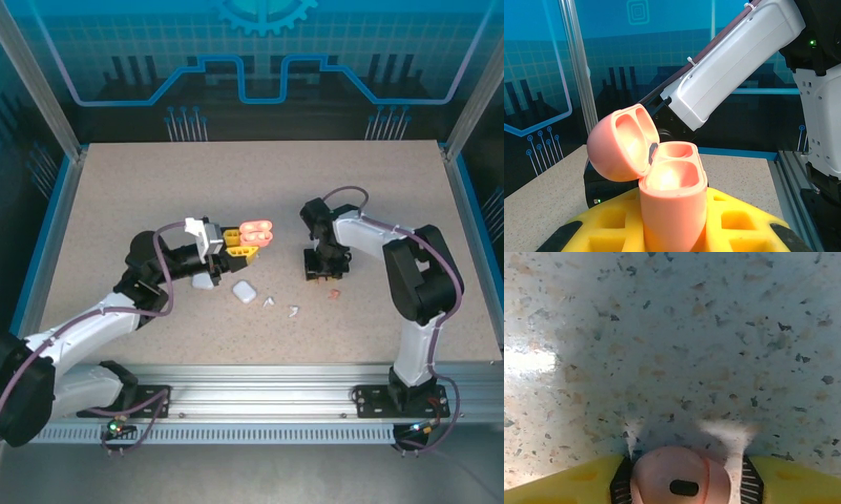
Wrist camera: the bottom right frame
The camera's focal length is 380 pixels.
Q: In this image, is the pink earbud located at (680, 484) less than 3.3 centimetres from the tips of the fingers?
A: yep
